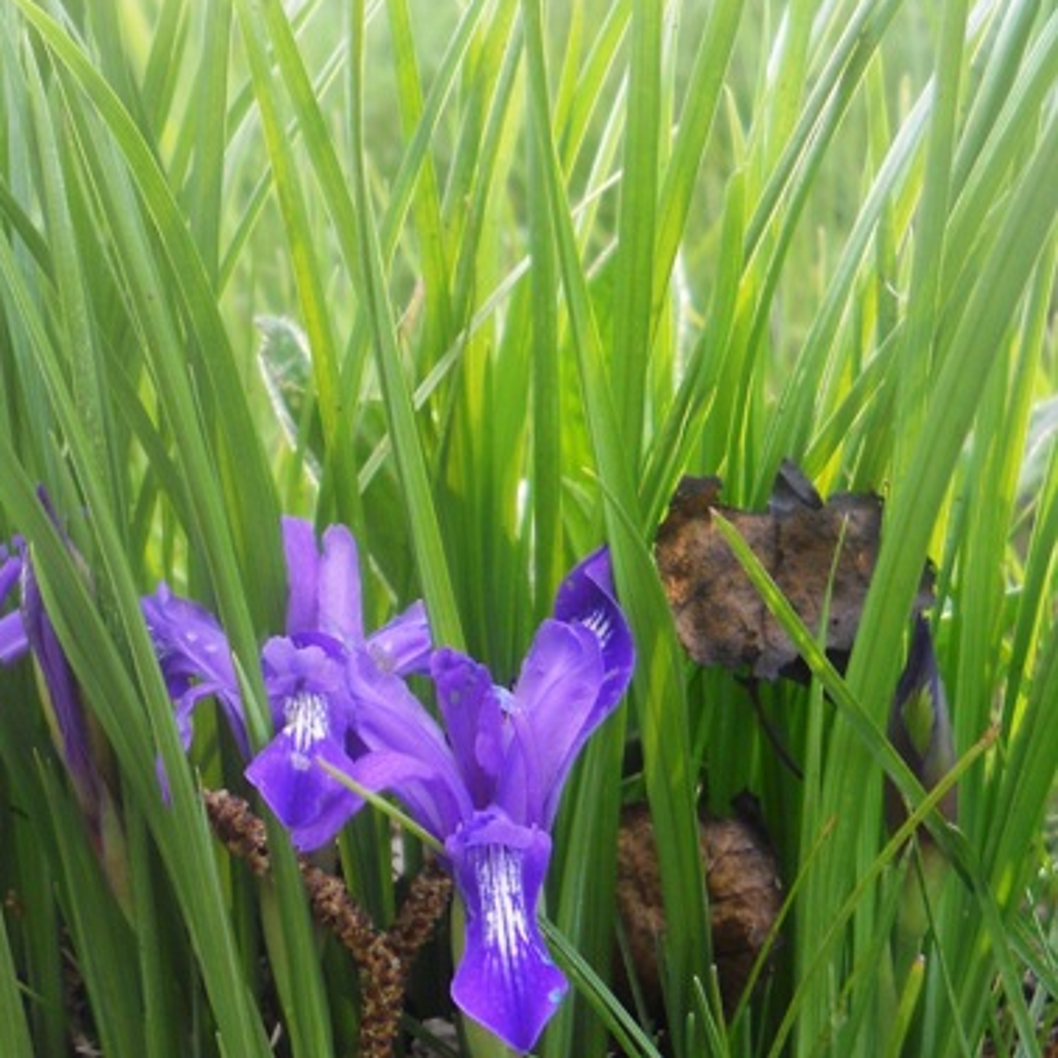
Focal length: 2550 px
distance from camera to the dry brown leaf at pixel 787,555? 326 millimetres
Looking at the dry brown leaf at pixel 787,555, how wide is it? 28 millimetres
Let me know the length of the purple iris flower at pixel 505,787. 57 millimetres
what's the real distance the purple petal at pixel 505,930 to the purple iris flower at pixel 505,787 22 millimetres
